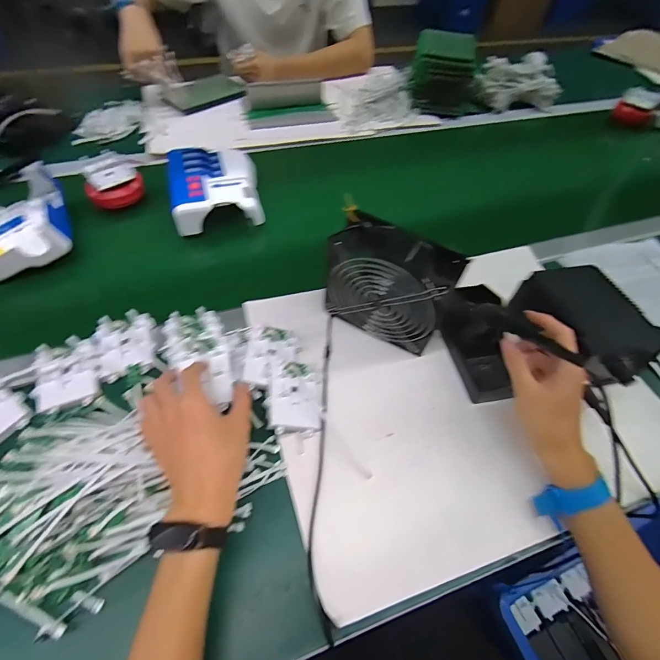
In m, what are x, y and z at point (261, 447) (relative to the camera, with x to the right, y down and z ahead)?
(-0.075, 0.129, 0.409)

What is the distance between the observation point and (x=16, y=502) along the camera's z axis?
1.145 ft

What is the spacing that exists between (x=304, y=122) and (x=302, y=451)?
0.75 m

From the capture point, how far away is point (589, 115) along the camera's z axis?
984 millimetres

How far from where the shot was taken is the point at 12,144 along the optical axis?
0.67 m

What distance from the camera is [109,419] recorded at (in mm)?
411

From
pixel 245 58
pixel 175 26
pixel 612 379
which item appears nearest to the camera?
pixel 612 379

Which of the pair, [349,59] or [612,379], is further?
[349,59]

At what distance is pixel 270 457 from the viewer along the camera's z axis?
410 mm

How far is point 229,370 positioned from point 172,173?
0.37 meters

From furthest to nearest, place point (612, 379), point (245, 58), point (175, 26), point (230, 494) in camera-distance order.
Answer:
point (175, 26) > point (245, 58) > point (612, 379) > point (230, 494)

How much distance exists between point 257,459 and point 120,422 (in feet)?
0.52

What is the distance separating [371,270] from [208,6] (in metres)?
0.98

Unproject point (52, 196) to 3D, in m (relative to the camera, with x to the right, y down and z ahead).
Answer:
(-0.429, -0.207, 0.574)

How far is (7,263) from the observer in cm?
50.7

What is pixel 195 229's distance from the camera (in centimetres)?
58.7

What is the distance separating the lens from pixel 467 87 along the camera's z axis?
0.87 m

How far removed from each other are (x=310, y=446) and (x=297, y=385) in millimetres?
72

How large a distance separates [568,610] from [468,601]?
320mm

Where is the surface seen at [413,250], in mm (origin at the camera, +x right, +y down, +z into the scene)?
(89, -85, 398)

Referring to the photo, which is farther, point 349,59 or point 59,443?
point 349,59

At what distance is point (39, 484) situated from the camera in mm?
356

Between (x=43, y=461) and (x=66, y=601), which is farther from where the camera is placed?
(x=43, y=461)
